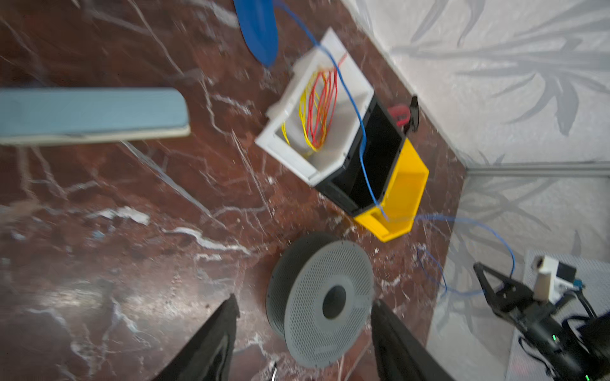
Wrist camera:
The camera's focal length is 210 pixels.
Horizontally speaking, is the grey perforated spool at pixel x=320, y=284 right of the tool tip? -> Yes.
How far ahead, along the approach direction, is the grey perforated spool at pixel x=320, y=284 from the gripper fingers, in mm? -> 180 mm.
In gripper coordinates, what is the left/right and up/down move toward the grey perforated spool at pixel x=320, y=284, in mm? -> Right by 30 mm; down by 193 mm.
